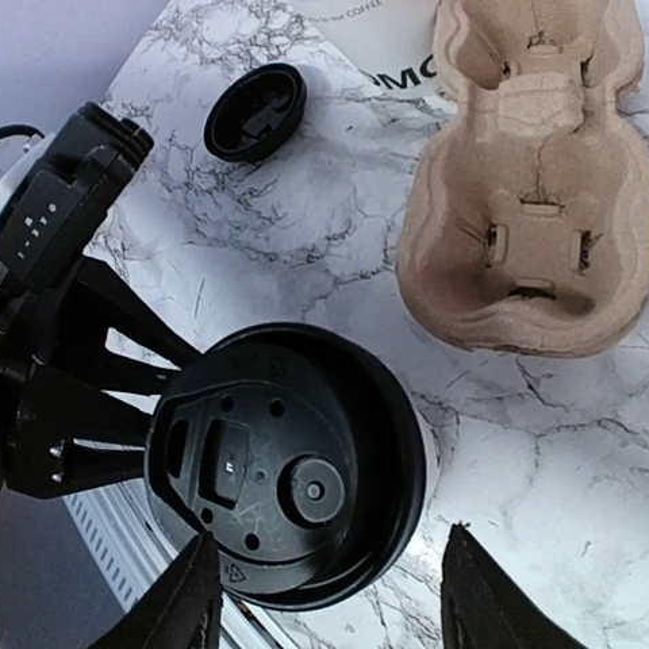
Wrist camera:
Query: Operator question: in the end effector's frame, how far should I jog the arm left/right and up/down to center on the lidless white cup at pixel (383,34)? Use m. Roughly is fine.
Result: right by 0.03m; up by 0.13m
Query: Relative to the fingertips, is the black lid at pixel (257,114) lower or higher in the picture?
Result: higher
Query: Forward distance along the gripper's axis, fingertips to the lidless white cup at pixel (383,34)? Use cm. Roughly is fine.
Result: 20cm
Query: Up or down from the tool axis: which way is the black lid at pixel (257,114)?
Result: up
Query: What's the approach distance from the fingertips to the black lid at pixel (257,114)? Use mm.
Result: 319mm
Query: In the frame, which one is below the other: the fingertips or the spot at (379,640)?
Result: the spot at (379,640)
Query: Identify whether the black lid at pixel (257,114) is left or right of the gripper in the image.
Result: left
